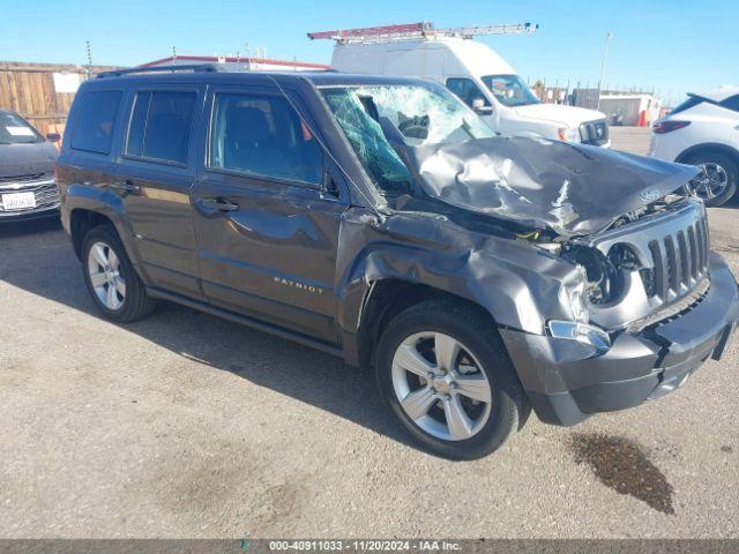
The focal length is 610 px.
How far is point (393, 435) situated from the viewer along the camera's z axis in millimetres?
3316

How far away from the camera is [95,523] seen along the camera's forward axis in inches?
105

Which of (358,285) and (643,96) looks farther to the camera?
(643,96)

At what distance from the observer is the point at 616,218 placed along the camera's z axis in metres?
2.99

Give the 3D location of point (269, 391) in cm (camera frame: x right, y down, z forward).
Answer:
(-62, 71, 378)

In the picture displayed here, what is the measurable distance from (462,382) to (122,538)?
64.5 inches

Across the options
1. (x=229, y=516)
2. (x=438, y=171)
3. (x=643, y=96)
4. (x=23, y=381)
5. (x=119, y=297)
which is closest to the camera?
(x=229, y=516)

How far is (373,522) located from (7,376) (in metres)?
2.76

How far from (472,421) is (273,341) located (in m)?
1.93

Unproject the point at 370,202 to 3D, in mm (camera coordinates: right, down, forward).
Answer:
(3, -379, 3123)

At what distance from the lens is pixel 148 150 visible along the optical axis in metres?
4.24

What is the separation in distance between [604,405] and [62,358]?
3547 mm

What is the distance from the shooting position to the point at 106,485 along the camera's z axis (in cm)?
293

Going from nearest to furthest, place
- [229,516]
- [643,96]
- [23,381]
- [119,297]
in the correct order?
[229,516]
[23,381]
[119,297]
[643,96]

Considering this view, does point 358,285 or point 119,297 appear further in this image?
point 119,297

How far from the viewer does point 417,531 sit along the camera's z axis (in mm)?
2621

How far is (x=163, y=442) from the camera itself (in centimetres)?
326

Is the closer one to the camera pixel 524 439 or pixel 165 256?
pixel 524 439

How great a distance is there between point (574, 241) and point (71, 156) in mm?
3972

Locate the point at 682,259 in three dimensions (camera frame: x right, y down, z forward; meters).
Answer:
(1.60, -0.09, 3.14)

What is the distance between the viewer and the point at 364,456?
10.3 feet

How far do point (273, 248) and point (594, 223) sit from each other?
173cm

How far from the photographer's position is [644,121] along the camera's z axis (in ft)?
119
